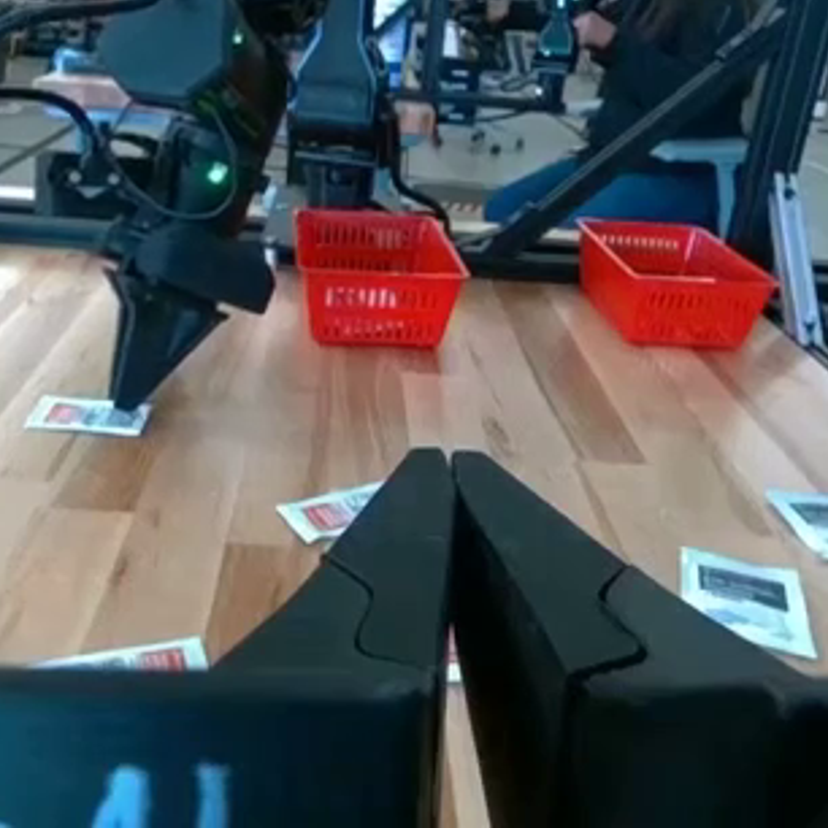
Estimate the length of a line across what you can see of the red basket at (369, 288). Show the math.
Real size ≈ 10.6 cm
Edge pixels: (305, 277), (462, 281)
Size in pixels = √((462 - 305)² + (281 - 277)²) = 157 px
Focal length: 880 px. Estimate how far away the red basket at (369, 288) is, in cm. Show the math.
Depth = focal length · real size / size in pixels = 880 · 10.6 / 157 = 59.4 cm
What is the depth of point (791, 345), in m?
0.67
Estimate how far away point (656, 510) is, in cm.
44.6
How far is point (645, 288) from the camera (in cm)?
62.5
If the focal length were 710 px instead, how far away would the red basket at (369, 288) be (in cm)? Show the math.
Depth = focal length · real size / size in pixels = 710 · 10.6 / 157 = 47.9 cm
